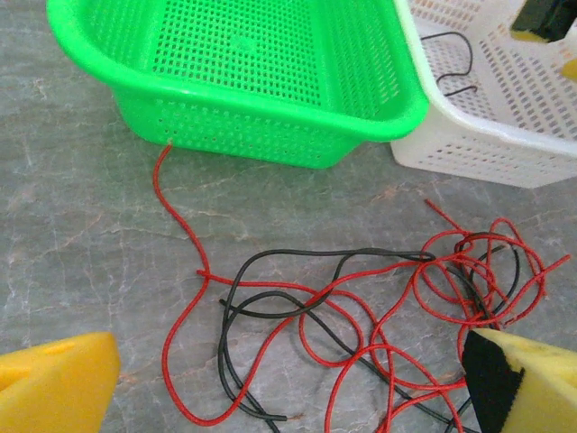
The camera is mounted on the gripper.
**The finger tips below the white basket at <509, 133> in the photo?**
Yes.

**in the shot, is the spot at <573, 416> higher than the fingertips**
No.

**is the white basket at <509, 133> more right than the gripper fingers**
Yes

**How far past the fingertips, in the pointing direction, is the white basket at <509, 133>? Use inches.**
Approximately 8.1 in.

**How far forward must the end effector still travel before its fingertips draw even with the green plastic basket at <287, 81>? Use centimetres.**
About 32.6 cm, forward only.

